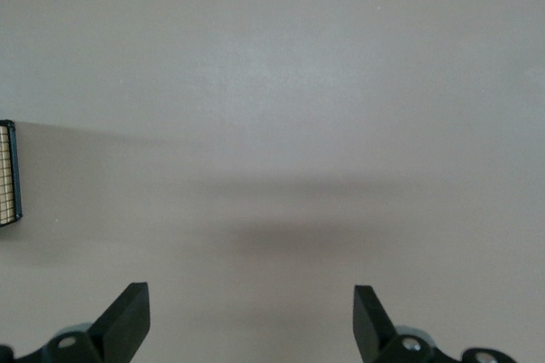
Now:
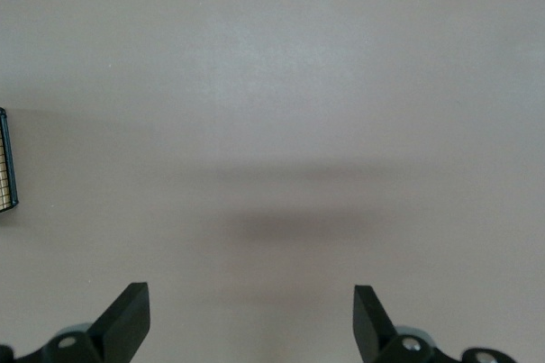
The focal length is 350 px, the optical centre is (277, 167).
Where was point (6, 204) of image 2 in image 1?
[10, 218]
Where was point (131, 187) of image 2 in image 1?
[138, 203]
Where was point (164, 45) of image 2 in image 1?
[176, 62]
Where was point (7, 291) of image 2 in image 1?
[6, 307]
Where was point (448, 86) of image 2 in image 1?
[457, 109]
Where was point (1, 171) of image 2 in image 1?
[6, 184]
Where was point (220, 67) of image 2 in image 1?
[231, 85]
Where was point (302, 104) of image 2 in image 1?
[312, 124]
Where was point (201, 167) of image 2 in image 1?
[209, 185]
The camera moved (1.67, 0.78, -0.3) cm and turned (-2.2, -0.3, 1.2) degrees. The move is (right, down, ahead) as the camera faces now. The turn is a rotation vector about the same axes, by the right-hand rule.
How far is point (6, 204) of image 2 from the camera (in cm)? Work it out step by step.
Match in image 1: (10, 218)
Lens distortion: small
With the camera's turn undone = (10, 218) rotated by (2.2, 0.3, -1.2) degrees = (15, 210)
Disparity in x = 15 - 6 = 9 px, too small to triangulate
Depth by eye ≈ 54.4 cm
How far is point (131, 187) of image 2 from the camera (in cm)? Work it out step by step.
Match in image 1: (138, 203)
Lens distortion: small
With the camera's turn undone = (138, 203) rotated by (2.2, 0.3, -1.2) degrees = (141, 192)
Disparity in x = 141 - 131 = 10 px
Pixels from centre = 141 - 277 = -136 px
Depth = (focal length · move right - pixels from centre · move ahead) / disparity = (350 · 1.67 - (-136) · (-0.3)) / 10 = (584.5 - 40.8) / 10 = 543.7 / 10 = 54.4 cm
